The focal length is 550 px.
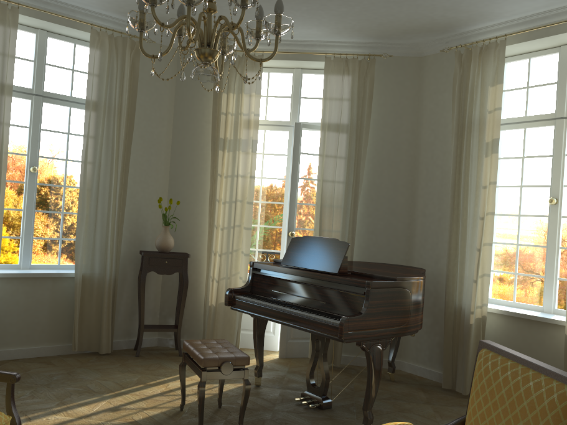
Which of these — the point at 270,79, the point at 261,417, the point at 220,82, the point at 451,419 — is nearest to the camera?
the point at 261,417

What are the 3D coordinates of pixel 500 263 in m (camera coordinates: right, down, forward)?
(2.20, 0.52, 5.64)

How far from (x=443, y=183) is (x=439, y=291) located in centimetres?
114

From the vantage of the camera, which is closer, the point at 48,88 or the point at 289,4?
the point at 289,4

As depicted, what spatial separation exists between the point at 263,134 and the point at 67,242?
257 cm

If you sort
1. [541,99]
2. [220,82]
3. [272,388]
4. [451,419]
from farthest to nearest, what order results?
[220,82] > [541,99] > [272,388] > [451,419]

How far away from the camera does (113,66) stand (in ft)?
19.0

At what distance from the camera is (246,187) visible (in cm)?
625

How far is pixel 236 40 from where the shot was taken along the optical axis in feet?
8.32

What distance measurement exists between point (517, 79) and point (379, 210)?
193cm

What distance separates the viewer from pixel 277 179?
6.64 meters

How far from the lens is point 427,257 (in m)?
5.95

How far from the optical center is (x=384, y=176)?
6.20 meters

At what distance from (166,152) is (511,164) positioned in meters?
3.77

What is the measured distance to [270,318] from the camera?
14.8 ft

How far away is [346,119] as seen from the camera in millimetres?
6110

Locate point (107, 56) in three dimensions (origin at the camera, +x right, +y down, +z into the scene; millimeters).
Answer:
(-1845, -1635, 5794)

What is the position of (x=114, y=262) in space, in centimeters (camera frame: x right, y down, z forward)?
(-182, 54, 591)

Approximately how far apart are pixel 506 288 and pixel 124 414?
12.5 feet

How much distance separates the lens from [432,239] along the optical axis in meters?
5.91

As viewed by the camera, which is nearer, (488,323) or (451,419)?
(451,419)

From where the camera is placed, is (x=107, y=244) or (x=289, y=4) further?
(x=107, y=244)

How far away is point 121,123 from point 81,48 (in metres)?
1.03
